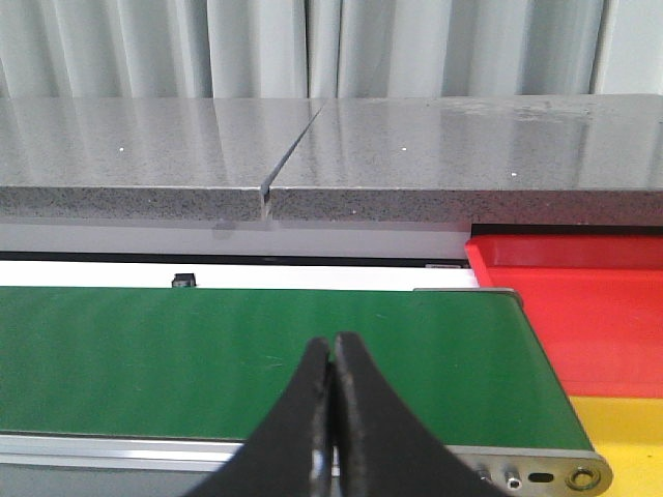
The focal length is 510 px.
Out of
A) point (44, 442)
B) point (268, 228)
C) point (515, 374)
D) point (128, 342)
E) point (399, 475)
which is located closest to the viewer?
point (399, 475)

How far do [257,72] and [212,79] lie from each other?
0.102m

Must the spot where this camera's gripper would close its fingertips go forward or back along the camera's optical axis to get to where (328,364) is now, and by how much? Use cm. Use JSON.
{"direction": "back", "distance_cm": 2.0}

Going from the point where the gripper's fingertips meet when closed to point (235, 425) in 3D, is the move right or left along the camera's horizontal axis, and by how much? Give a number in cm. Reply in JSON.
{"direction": "left", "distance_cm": 5.1}

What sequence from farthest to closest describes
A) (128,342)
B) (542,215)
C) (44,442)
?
(542,215), (128,342), (44,442)

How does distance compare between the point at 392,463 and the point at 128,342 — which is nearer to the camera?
the point at 392,463

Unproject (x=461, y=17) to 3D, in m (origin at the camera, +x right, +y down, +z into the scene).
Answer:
(0.278, -0.460, 1.077)

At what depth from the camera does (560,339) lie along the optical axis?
438 mm

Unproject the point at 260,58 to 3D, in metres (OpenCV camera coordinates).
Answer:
(-0.150, -0.391, 1.125)

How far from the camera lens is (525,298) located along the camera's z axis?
49.9 cm

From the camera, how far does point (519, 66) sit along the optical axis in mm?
1086

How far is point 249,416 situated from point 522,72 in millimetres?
1046

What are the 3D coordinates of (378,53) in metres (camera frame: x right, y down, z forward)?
(0.111, -0.407, 1.138)

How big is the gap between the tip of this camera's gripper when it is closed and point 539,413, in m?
0.195

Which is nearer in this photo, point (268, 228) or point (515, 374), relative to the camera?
point (515, 374)

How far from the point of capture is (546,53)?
1.097m

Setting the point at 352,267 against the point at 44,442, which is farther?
the point at 352,267

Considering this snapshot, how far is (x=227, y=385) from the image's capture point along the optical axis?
293 mm

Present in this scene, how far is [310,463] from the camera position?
6.7 centimetres

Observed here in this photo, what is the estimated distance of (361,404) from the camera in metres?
0.083

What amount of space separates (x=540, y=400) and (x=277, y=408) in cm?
23.7

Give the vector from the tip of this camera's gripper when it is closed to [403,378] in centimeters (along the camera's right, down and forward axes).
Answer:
(4.0, 5.0, 17.8)

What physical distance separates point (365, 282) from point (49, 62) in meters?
1.111

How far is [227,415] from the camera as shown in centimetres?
27.2

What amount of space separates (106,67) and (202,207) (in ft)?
2.854

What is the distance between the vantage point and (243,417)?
270 millimetres

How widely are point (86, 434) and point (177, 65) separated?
3.453 ft
